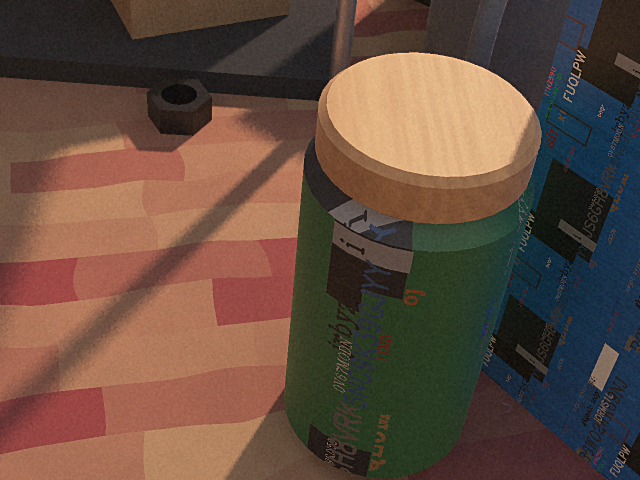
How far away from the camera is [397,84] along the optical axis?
244 millimetres

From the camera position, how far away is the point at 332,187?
0.237m

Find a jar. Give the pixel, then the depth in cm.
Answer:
(403, 256), 23.0 cm

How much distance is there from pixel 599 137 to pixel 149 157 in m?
0.220

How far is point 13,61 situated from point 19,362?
17.7 cm

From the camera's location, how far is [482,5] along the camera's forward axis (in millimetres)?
370

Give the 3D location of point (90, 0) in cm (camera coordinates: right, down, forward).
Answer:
(-11.9, -12.4, 48.3)

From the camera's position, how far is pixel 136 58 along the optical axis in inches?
17.63

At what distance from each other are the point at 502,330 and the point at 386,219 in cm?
10.8

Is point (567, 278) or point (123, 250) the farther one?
point (123, 250)

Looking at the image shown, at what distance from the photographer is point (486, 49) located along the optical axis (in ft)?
1.228

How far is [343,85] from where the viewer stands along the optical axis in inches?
9.51

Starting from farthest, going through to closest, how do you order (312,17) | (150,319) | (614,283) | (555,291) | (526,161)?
1. (312,17)
2. (150,319)
3. (555,291)
4. (614,283)
5. (526,161)

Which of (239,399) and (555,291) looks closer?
(555,291)

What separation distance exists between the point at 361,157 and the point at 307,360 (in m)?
0.080

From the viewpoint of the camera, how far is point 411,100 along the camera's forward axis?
23.9 cm

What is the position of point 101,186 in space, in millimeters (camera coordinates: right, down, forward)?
(-93, -23, 397)

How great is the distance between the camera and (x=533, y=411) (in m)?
0.325
